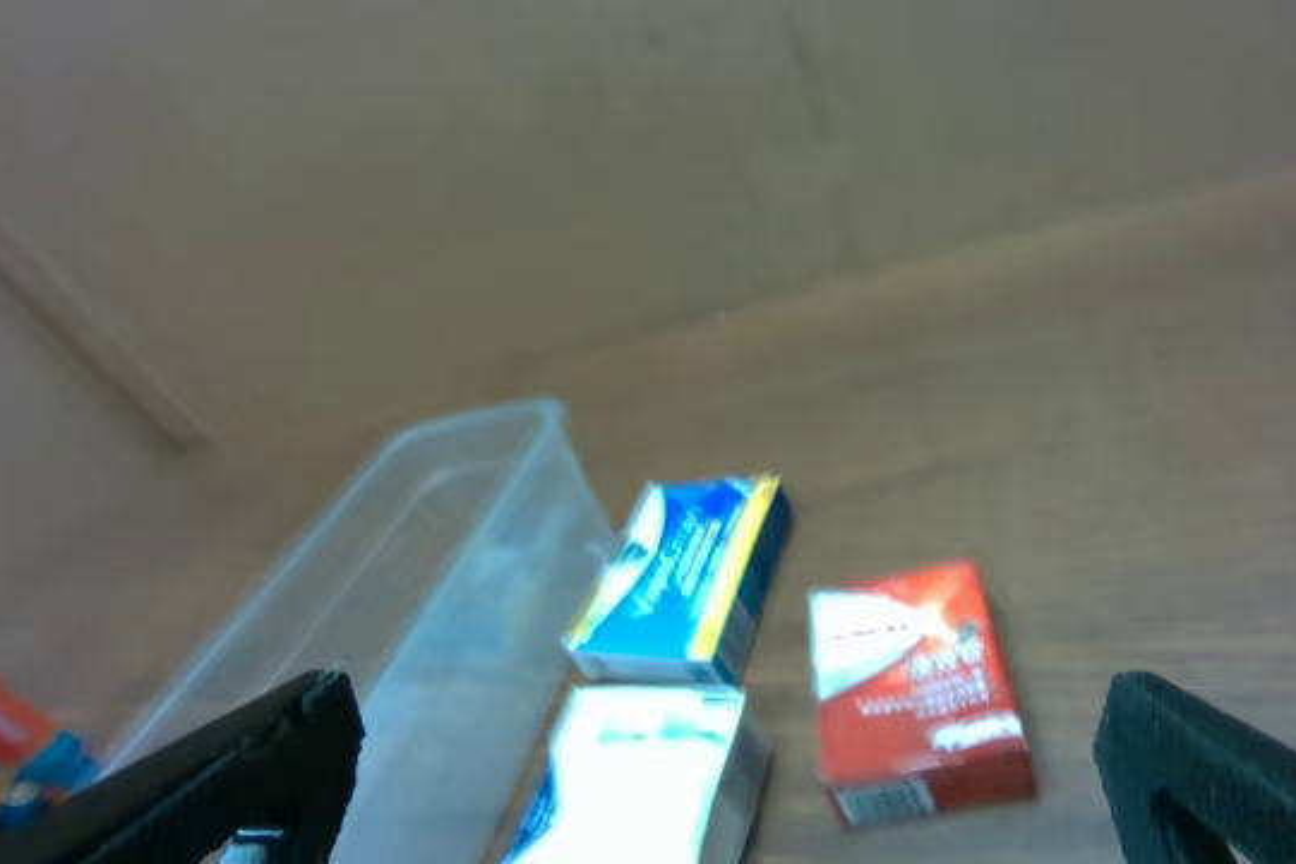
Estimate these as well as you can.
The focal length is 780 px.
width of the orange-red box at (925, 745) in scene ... 0.067 metres
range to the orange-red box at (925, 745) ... 0.262 metres
